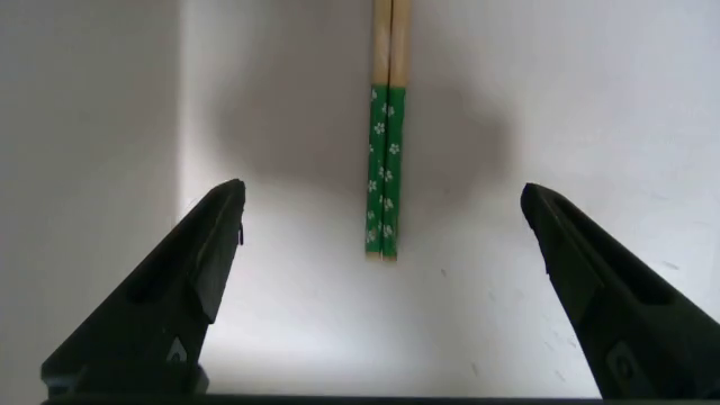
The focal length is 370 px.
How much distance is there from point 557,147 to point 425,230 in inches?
2.61

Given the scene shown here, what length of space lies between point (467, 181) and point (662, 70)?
0.287ft

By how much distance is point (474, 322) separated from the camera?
180 millimetres

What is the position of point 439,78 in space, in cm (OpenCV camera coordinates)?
(3.4, -5.1, 15.4)

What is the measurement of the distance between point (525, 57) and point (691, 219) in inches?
4.06

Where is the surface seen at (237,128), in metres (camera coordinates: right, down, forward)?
(-0.053, -0.032, 0.163)

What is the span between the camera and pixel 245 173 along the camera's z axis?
0.548ft

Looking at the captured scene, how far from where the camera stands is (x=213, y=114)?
161 mm

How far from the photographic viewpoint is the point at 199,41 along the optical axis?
0.497 ft

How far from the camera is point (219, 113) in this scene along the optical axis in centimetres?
16.1

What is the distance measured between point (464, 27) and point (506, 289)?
0.119 meters

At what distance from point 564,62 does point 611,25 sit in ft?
0.072

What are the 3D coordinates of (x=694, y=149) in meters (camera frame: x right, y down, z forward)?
(0.141, -0.021, 0.154)

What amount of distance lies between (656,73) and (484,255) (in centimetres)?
10.2

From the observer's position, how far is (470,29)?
148 millimetres

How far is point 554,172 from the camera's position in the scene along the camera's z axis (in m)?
0.160

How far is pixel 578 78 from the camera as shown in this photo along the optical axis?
150 millimetres

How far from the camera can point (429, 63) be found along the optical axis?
152 millimetres
